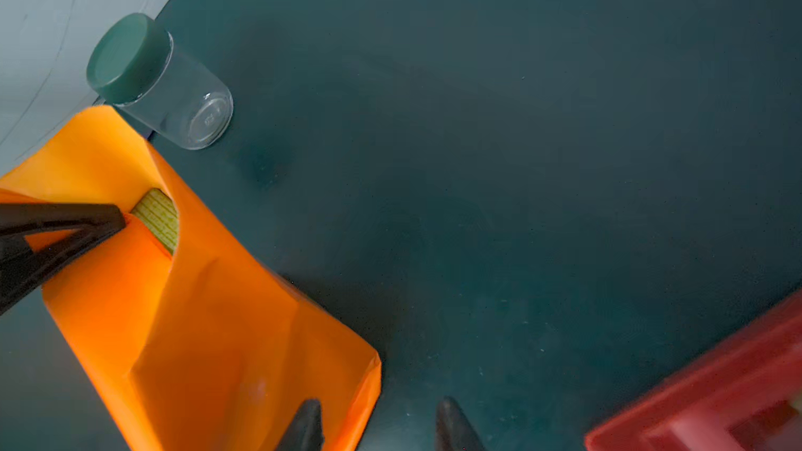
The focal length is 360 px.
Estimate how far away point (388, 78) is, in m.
0.350
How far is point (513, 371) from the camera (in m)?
0.226
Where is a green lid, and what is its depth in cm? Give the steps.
Position in the image: (134, 46)
Edges: (100, 95), (156, 23)
Span in pixels = √((156 - 100)² + (95 - 23)²) = 91 px
Real span ≈ 8.0 cm
Distance = focal length × real span / span in pixels = 360 × 8.0 / 91 = 31.6 cm
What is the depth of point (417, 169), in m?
0.303
